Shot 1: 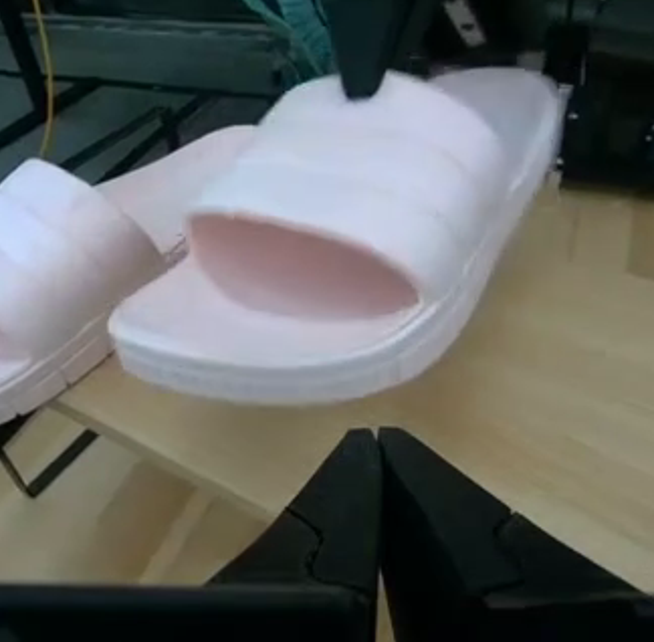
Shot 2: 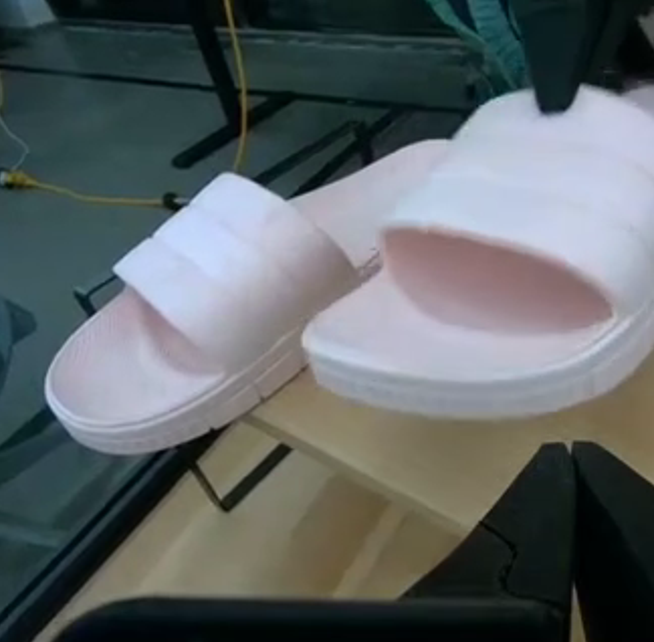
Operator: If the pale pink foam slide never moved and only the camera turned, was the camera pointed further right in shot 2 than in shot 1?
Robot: No.
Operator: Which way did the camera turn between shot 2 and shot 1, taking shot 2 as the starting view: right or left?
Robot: Right.
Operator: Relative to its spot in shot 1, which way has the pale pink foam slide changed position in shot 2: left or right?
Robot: Right.
